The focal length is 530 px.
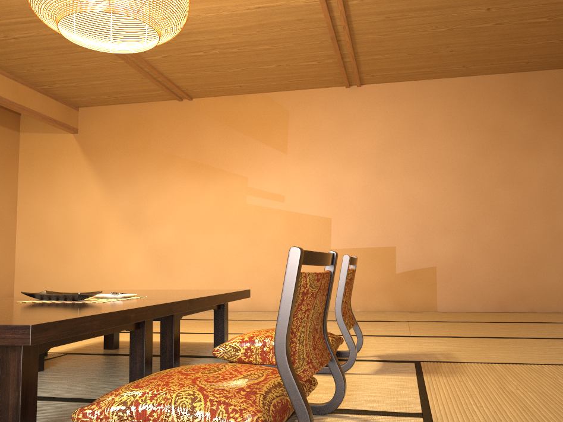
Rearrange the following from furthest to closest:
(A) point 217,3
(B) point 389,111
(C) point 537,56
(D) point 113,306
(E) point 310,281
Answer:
1. (B) point 389,111
2. (C) point 537,56
3. (A) point 217,3
4. (D) point 113,306
5. (E) point 310,281

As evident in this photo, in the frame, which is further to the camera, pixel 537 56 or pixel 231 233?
pixel 231 233

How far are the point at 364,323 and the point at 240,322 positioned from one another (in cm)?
109

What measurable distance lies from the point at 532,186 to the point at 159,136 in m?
4.21

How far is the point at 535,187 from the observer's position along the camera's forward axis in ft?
17.6

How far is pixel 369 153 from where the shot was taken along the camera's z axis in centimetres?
578

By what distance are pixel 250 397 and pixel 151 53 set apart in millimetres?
4220

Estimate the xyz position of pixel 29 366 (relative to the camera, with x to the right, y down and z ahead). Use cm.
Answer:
(-70, 43, 147)

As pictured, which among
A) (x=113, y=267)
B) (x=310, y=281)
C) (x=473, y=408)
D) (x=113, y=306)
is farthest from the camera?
(x=113, y=267)

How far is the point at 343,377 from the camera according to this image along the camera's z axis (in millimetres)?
1730

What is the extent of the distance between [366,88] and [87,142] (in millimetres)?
3457

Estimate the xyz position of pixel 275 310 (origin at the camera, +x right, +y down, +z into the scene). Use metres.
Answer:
(-0.07, 1.11, 5.84)

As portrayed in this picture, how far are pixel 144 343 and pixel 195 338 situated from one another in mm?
1625

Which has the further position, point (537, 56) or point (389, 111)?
point (389, 111)

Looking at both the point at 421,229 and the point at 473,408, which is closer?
the point at 473,408

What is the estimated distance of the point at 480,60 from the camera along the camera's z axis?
519 centimetres

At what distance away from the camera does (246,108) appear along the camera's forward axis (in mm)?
6149

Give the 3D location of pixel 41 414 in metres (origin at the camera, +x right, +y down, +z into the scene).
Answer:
(-0.82, 0.70, 1.81)

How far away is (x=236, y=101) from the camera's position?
6.19 metres

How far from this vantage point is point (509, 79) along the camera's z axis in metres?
5.54

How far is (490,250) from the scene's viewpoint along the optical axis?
17.7 feet

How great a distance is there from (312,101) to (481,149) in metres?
1.92

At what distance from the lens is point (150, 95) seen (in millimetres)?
6196
